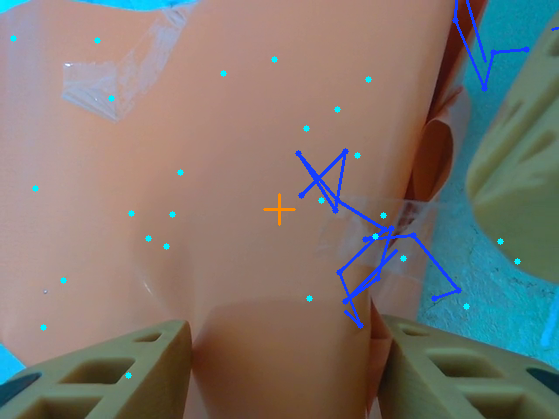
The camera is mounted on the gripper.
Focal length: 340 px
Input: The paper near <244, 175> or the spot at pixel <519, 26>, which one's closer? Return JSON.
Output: {"estimate": "paper near <244, 175>"}
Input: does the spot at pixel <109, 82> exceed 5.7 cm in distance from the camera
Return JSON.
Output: {"estimate": true}
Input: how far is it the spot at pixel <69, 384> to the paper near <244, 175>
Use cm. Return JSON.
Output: {"estimate_cm": 5.8}
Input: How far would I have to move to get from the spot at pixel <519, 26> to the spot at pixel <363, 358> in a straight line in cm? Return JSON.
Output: {"estimate_cm": 13.5}
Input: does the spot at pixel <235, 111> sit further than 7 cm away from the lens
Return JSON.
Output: {"estimate": true}
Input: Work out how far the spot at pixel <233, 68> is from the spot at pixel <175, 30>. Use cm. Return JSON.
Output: {"estimate_cm": 3.1}
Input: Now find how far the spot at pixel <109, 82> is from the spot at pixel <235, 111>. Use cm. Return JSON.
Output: {"estimate_cm": 5.9}
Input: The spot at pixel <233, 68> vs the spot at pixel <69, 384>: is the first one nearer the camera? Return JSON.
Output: {"estimate": false}
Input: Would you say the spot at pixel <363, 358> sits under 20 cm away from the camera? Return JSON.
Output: {"estimate": true}
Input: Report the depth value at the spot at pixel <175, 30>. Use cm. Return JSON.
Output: {"estimate_cm": 11.0}
